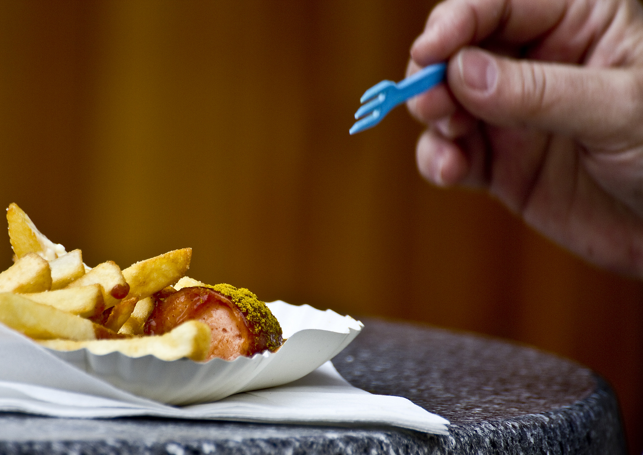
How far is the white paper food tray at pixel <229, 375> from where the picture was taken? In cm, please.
Somewhere near 26.8 cm.
